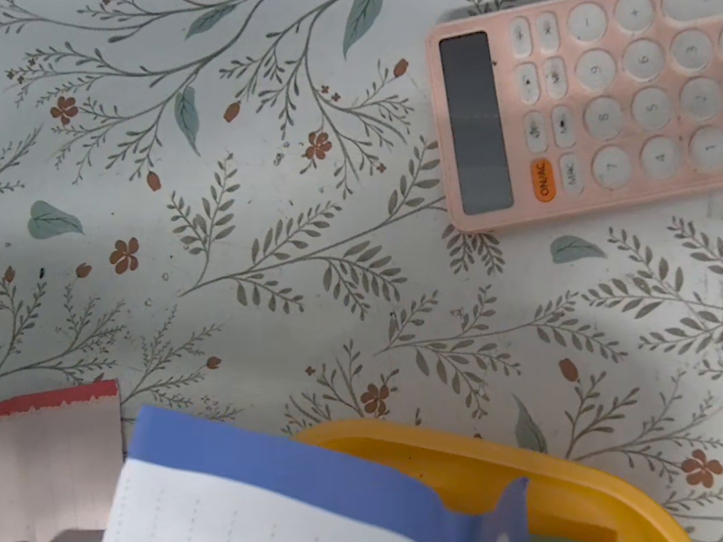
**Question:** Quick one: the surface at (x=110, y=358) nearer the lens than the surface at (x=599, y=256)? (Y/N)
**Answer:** N.

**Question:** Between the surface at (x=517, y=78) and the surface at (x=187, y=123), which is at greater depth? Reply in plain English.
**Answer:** The surface at (x=187, y=123) sits farther back.

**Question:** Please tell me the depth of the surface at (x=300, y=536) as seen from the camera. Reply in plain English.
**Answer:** It's roughly 11.0 cm from the lens.

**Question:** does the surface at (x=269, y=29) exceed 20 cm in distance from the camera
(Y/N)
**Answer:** Y.

